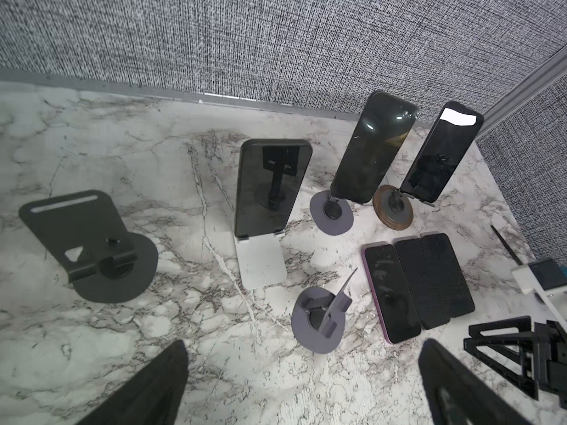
Next, the distance between the point at (x=119, y=372) and the point at (x=196, y=405).
[A] 9 cm
[B] 6 cm
A
Okay, how far behind the point at (x=196, y=405) does the point at (x=407, y=32) sit?
[A] 4 cm
[B] 8 cm
[C] 37 cm
[D] 17 cm
D
Ranking the point at (x=409, y=195) and the point at (x=228, y=403) by distance from the camera, which comes out farther?
[A] the point at (x=409, y=195)
[B] the point at (x=228, y=403)
A
Which of the point at (x=415, y=182) and the point at (x=119, y=372) is at the greater distance from the camera?
[A] the point at (x=119, y=372)
[B] the point at (x=415, y=182)
B
I need to know if the point at (x=505, y=129) is closer than 30 cm to the camera.
[A] Yes
[B] No
B
How far is the point at (x=409, y=195) to the point at (x=505, y=129)?
[A] 54 cm
[B] 27 cm
[C] 14 cm
A
